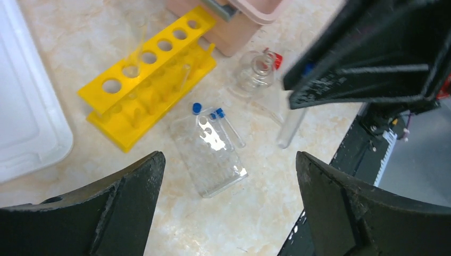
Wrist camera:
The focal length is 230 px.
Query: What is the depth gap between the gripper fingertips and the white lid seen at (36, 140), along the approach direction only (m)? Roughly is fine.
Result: roughly 0.10 meters
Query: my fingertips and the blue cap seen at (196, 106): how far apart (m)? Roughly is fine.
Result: roughly 0.25 meters
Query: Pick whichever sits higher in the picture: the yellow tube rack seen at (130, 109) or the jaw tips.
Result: the yellow tube rack seen at (130, 109)
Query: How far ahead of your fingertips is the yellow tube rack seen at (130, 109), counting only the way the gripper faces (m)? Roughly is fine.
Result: roughly 0.17 meters
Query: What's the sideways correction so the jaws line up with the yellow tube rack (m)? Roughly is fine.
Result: left 0.15 meters
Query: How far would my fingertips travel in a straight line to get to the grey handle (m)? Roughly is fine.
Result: roughly 0.26 meters
